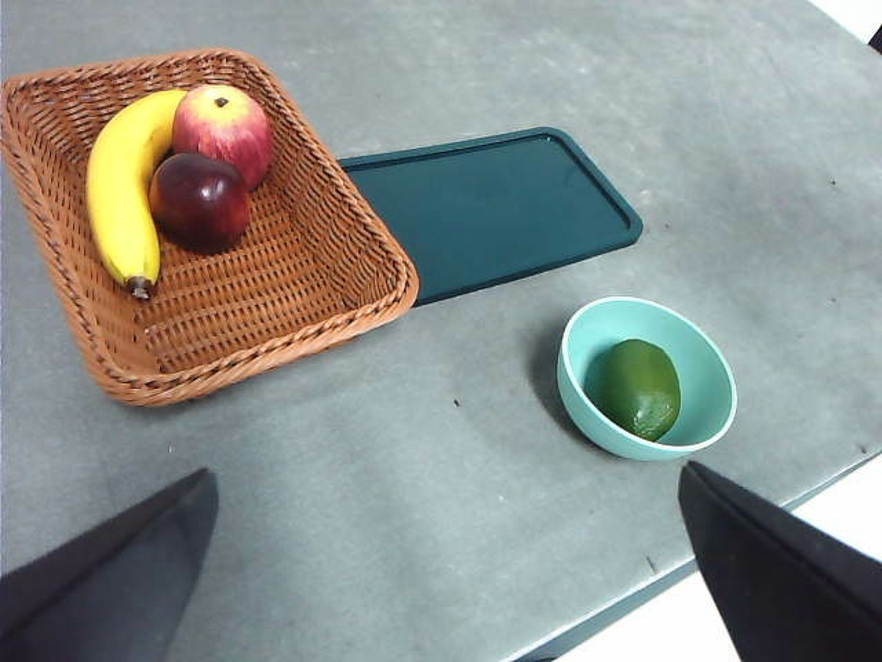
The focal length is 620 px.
Does a tool sliding straight from the avocado to the red-orange apple move toward the image's left edge? Format: JSON

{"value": "yes"}

Taking image rows numbered from the bottom, is the row of the avocado minus the row of the red-orange apple negative or positive? Format: JSON

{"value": "negative"}

If the avocado were packed so it is in the same image column as the red-orange apple, would that mean pushing it left? Format: JSON

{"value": "yes"}

To crop the avocado out of the photo while keeping the dark maroon fruit at [200, 200], which edge should you trim from: top or bottom? Format: JSON

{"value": "bottom"}

Would the centre of the photo get closer to the banana if the banana were nudged slightly leftward? Format: JSON

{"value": "no"}

Drag the banana horizontally toward the nearest side edge of the frame. Which of its sides is at the front, right or left? Format: JSON

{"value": "left"}

